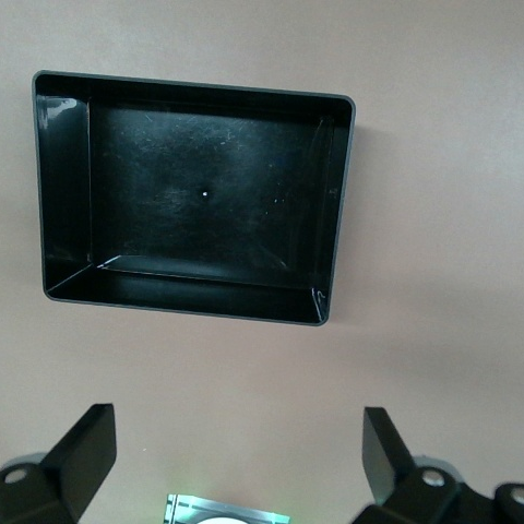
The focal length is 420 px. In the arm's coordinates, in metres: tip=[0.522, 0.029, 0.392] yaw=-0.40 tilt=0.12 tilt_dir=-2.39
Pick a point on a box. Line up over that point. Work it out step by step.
Box: pixel (191, 88)
Where the gripper would land: (274, 240)
Error right in the picture ≈ -0.080 m
Error up in the picture ≈ 0.175 m
Picture right, in the arm's axes = (cos(yaw), sin(yaw)) = (cos(-0.40), sin(-0.40)) = (0.921, -0.389)
Picture up, in the arm's axes = (-sin(yaw), cos(yaw)) = (0.389, 0.921)
Move = error right × picture right + error up × picture up = -0.080 × (0.921, -0.389) + 0.175 × (0.389, 0.921) = (-0.006, 0.192) m
Goal = tip + move = (0.522, 0.029) + (-0.006, 0.192) = (0.516, 0.221) m
Distance to move = √((-0.006)² + 0.192²) = 0.192 m
Already lined up (within 0.02 m)? 0.192 ≥ 0.02, so no
